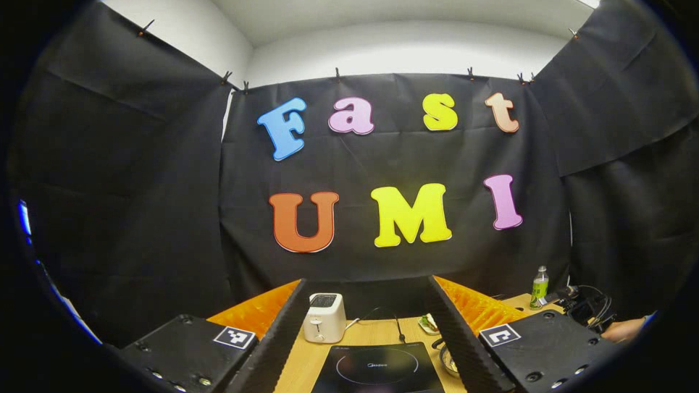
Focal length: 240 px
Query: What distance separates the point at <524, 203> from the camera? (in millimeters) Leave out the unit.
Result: 956
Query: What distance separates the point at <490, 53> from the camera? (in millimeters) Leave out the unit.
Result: 1758
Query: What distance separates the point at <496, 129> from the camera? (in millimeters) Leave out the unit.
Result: 1058
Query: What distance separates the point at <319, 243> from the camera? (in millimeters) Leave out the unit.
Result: 1022
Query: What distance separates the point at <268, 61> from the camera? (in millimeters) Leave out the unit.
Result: 2197
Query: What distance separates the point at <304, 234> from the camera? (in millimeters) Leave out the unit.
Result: 1038
